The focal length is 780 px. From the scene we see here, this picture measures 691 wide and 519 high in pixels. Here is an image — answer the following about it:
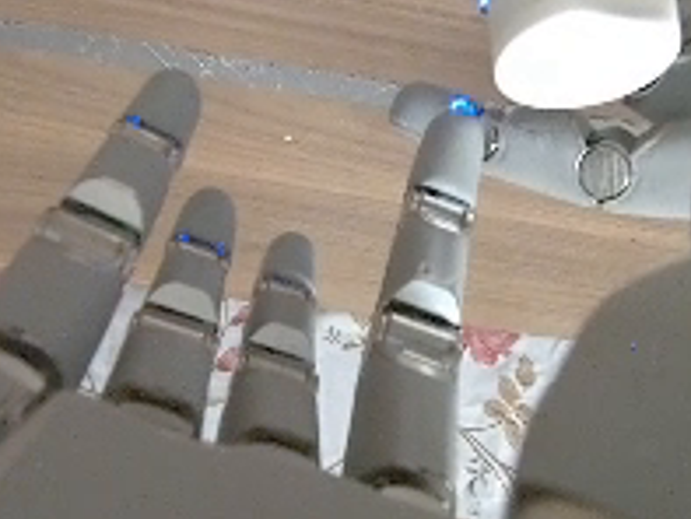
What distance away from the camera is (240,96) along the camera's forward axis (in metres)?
0.395

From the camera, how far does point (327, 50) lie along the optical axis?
366 millimetres

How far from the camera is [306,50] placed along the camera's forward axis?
36.6cm

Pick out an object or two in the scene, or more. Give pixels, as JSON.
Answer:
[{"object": "white cap", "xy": [584, 15]}]

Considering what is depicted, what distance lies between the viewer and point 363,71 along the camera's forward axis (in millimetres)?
378

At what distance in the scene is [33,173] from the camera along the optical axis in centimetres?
45.6

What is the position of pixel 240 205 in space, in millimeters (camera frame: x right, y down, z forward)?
(-65, -31, 482)

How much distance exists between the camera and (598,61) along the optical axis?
0.164m

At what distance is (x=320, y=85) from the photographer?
15.26 inches

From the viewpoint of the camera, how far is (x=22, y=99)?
15.65 inches
